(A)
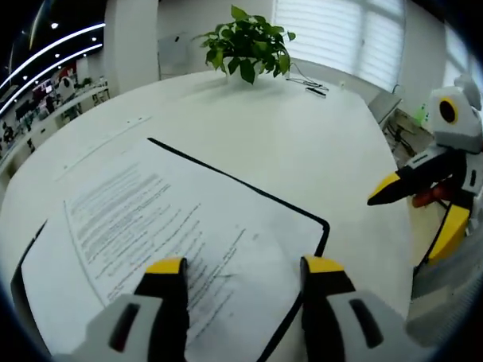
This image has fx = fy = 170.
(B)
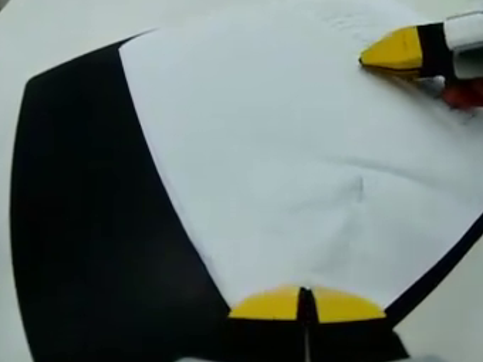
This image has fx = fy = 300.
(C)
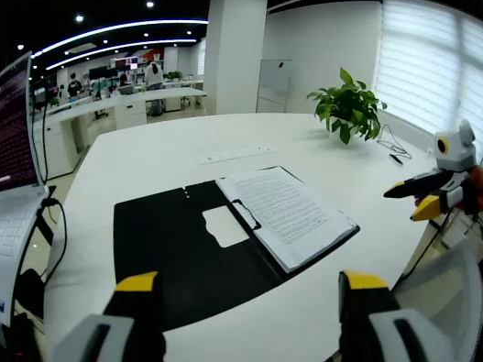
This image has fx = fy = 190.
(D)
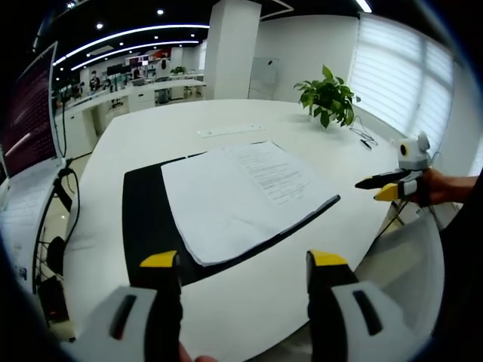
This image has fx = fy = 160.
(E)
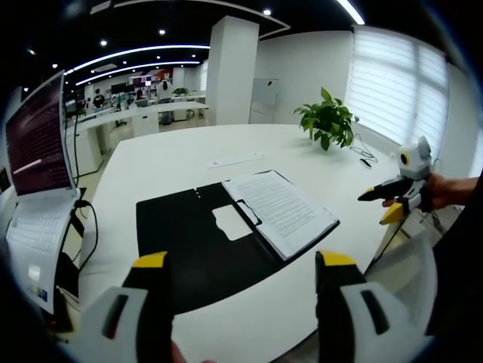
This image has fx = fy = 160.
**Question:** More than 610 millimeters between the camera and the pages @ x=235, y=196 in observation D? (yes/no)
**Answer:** no

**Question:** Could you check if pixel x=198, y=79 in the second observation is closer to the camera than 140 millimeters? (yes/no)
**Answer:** no

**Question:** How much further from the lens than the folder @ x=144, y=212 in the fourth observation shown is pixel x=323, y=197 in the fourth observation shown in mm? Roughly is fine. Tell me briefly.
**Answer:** It's 76 millimeters deeper.

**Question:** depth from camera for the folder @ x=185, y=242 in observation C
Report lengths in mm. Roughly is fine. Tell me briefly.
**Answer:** 331 millimeters or so.

